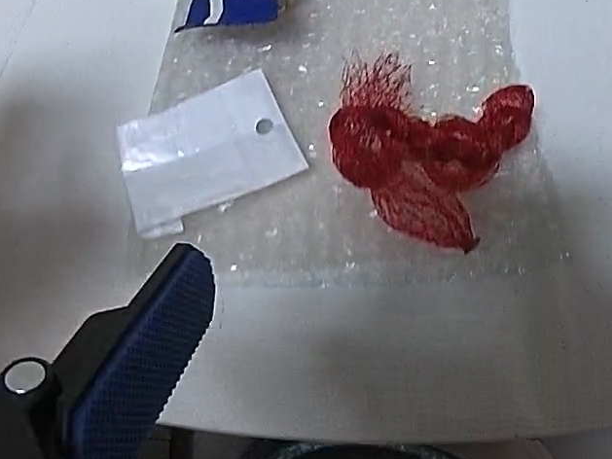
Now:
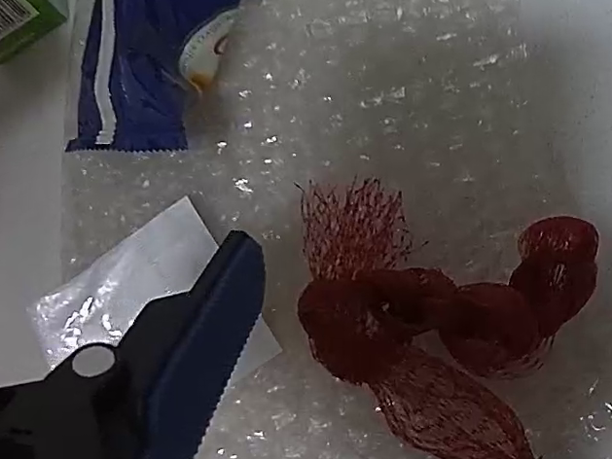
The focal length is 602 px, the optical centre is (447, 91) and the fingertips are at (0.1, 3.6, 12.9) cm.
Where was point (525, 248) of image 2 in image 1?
[488, 106]
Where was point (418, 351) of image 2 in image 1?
[405, 172]
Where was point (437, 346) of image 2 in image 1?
[419, 170]
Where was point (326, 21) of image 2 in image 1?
out of view
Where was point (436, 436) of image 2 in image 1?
[410, 226]
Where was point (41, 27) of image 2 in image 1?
out of view
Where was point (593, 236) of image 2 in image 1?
[531, 99]
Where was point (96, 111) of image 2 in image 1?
[208, 4]
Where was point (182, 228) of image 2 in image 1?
[252, 87]
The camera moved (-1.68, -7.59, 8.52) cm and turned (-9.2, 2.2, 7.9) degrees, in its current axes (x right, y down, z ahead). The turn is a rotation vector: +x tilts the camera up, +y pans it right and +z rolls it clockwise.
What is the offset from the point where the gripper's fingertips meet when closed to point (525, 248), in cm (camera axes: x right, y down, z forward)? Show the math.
Same point in image 1: (488, 106)
Lens distortion: small
Without the rotation = (488, 106) rotated by (9.2, -2.2, -7.9) degrees = (460, 5)
Shift in y = 5 - 248 = -243 px
Pixels from centre = 5 - 91 = -86 px
Depth = (focal length * move down - pixels from centre * move ahead) / shift = (602 * (-7.59) - (-86) * 8.52) / (-243) = (-4569.18 - (-732.72)) / (-243) = -3836.46 / (-243) = 15.8 cm
Right of the camera = (x - centre x) * depth / focal length = (525 - 447) * 15.8 / 602 = 2.0 cm
Down from the camera = (y - centre y) * depth / focal length = (248 - 91) * 15.8 / 602 = 4.1 cm
Offset = (right, down, depth) - fingertips = (2.0, 4.1, 15.8) - (0.1, 3.6, 12.9) = (1.9, 0.5, 2.9) cm
Would the fingertips close on that exact spot? no
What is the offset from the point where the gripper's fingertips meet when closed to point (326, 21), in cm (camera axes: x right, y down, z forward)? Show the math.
Same point in image 1: out of view, so can't triangulate
Depth by eye: about 21.2 cm
Right of the camera = (x - centre x) * depth / focal length = (326 - 447) * 21.2 / 602 = -4.3 cm
Down from the camera = (y - centre y) * depth / focal length = (21 - 91) * 21.2 / 602 = -2.5 cm
Offset = (right, down, depth) - fingertips = (-4.3, -2.5, 21.2) - (0.1, 3.6, 12.9) = (-4.4, -6.1, 8.3) cm
Would the fingertips close on that exact spot? no
